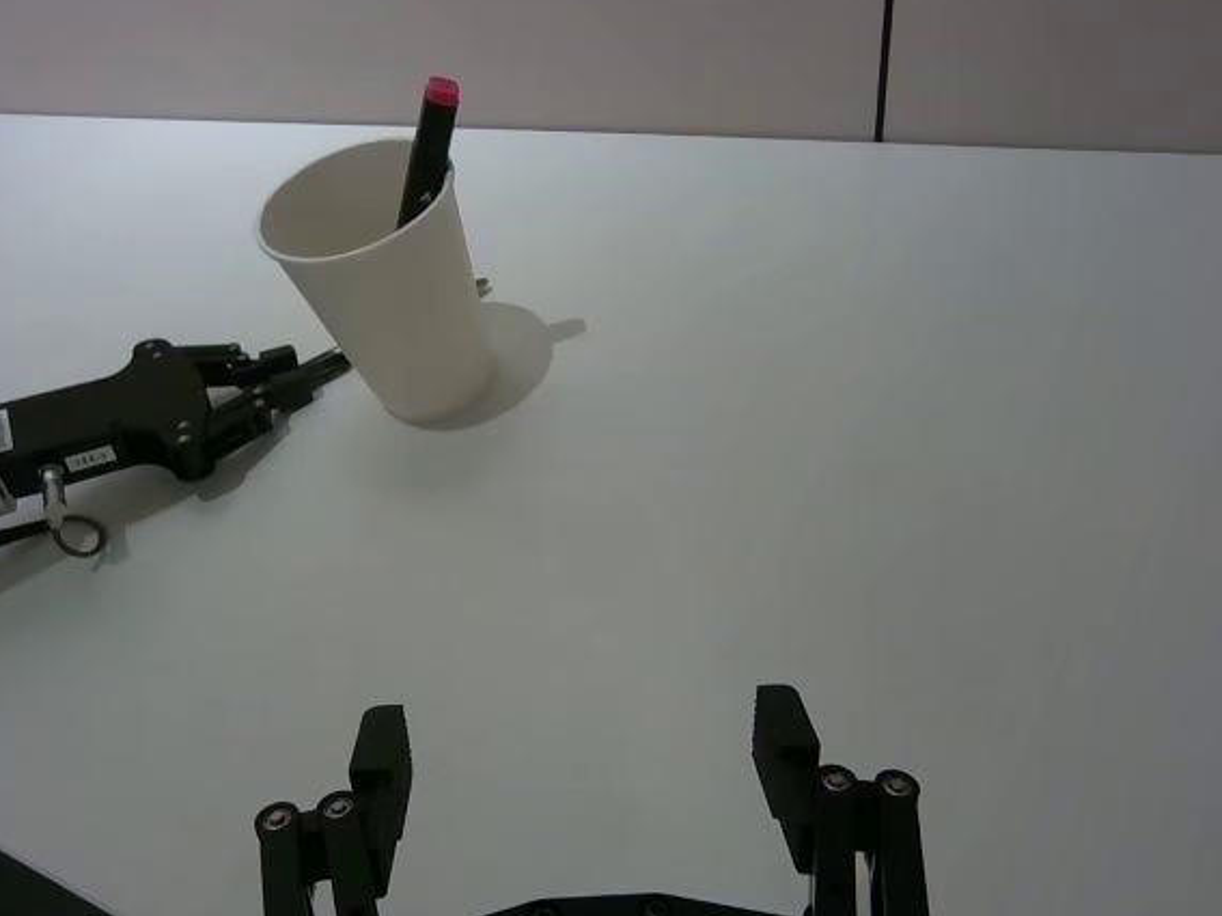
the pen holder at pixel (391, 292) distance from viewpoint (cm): 35.2
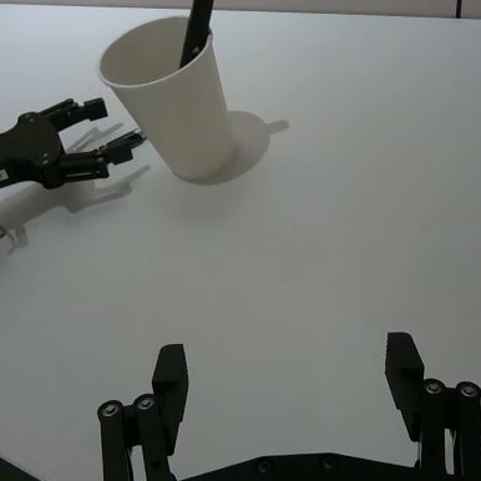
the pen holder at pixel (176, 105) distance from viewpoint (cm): 35.2
